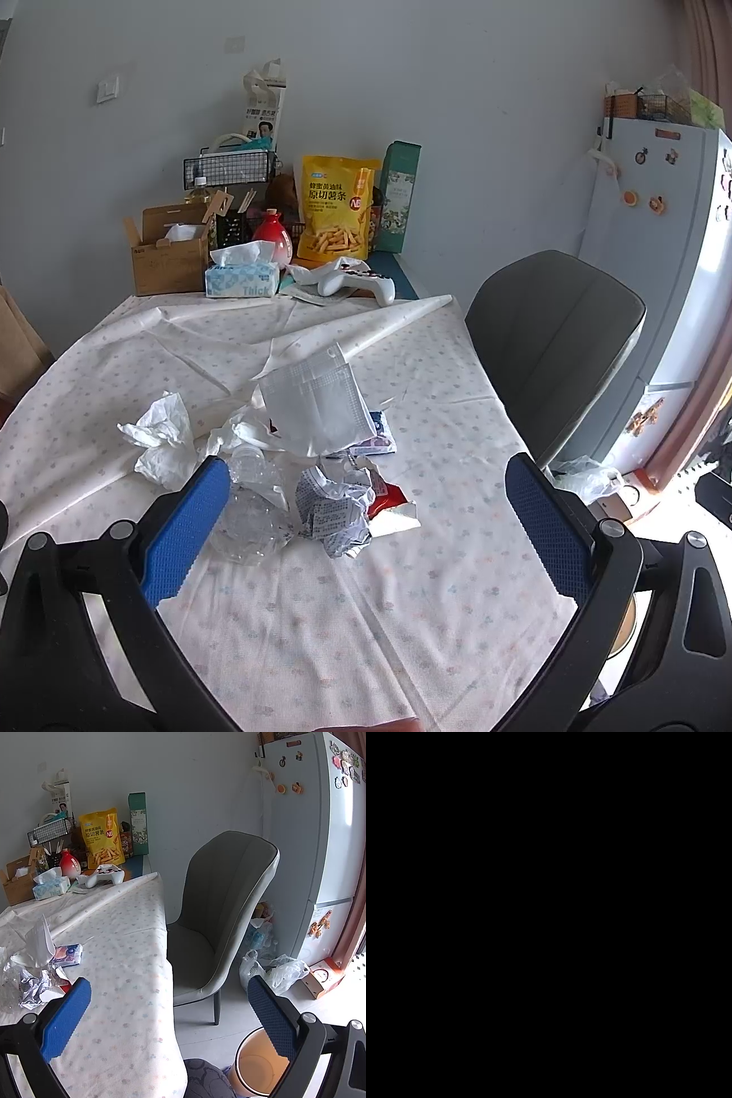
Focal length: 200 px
The distance from the camera to the orange bin at pixel <258, 1067> comes out to 54.0 centimeters.
The estimated depth of the grey chair at pixel <219, 919> from the camera is 75.5 centimeters.
The Euclidean distance from pixel <202, 831> to the orange bin at pixel <258, 1067> measures 121.7 centimeters.
The camera's distance to pixel <312, 818> is greater than its distance to pixel <104, 934> by 23.9 centimeters.
Of the pair pixel <175, 881> and pixel <146, 805>, the one farther out is pixel <175, 881>.
